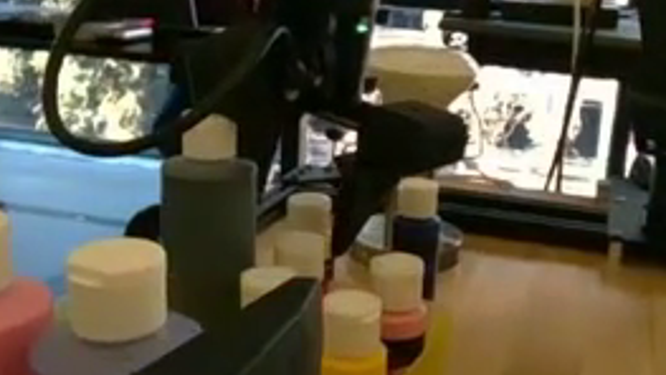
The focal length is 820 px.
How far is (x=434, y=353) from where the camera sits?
1.390 ft

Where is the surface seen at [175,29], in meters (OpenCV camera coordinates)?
(-0.402, -0.417, 2.208)

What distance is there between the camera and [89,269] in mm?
242

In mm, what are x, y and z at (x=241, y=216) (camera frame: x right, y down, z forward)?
(-46, 15, 438)

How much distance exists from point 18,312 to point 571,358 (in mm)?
375

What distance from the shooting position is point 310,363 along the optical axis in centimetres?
10.0

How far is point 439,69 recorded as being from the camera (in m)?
0.638

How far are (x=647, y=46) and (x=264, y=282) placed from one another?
0.428 metres

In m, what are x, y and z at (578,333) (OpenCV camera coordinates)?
(0.176, 0.104, 0.569)

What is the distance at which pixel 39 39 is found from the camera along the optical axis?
7.206ft

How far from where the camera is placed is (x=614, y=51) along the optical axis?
1.111m

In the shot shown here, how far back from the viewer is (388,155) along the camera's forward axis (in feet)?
1.474

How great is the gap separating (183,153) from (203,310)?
84mm

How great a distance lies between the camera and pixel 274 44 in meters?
0.437

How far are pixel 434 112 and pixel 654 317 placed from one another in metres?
0.271

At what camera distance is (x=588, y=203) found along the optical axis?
796 millimetres

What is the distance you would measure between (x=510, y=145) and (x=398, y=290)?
2.763 m

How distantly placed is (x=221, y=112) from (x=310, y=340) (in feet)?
1.146

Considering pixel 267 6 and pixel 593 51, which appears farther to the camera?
pixel 593 51
